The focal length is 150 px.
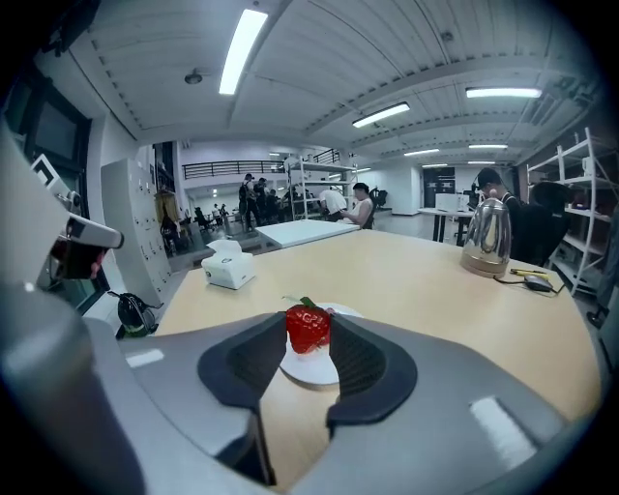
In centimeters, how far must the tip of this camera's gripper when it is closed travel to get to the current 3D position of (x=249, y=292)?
29.5

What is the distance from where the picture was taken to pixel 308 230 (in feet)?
3.274

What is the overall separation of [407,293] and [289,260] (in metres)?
0.392

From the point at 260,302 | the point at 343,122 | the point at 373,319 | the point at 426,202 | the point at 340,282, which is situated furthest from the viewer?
the point at 426,202

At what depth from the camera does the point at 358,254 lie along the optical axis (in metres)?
0.525

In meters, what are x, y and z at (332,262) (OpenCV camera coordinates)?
(0.074, 0.071, 0.486)

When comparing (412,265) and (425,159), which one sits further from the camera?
(425,159)

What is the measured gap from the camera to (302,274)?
0.426 metres

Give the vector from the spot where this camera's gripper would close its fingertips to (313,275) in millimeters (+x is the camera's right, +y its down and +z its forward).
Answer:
(17, 44, 307)

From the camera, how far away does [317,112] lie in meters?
2.447

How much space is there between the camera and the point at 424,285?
0.290 meters

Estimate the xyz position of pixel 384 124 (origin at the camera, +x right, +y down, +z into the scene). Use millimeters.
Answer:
(1866, -2952, 2843)

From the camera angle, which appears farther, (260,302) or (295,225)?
(295,225)

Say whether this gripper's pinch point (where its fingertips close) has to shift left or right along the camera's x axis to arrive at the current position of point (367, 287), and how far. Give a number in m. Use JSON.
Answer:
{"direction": "right", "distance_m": 0.142}

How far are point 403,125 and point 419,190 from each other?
2799 millimetres

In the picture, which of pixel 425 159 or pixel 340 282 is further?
pixel 425 159

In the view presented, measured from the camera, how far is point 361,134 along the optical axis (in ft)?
11.623

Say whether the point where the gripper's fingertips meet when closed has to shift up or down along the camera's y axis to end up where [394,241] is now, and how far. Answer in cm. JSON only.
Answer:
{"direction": "up", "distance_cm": 5.4}

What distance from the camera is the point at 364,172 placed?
520.4 cm

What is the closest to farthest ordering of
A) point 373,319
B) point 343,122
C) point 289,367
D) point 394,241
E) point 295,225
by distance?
1. point 289,367
2. point 373,319
3. point 394,241
4. point 295,225
5. point 343,122

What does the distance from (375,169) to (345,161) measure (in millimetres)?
1597

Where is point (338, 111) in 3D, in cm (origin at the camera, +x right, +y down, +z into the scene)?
(56.0, -261.7, 233.5)

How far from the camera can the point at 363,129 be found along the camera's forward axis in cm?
317.3

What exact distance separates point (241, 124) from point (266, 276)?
361.1 cm

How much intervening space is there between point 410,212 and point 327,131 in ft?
12.730

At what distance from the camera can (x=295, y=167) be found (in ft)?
10.604

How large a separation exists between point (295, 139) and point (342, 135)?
55.65 inches
